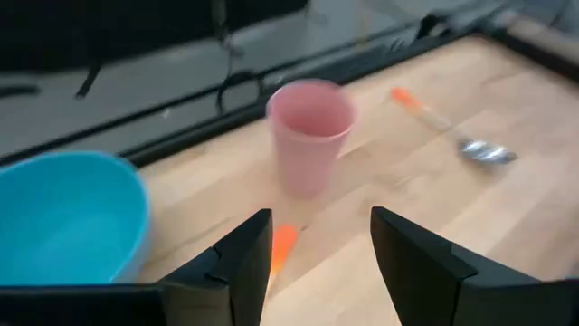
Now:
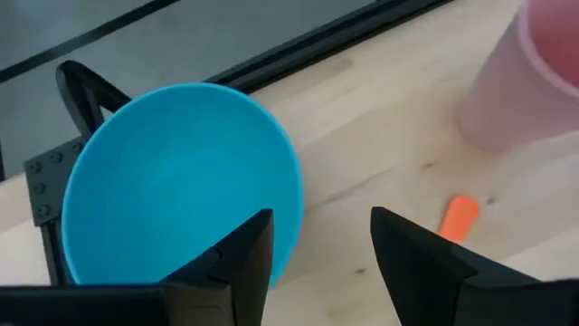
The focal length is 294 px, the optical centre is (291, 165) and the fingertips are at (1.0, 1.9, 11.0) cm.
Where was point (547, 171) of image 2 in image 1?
[337, 205]
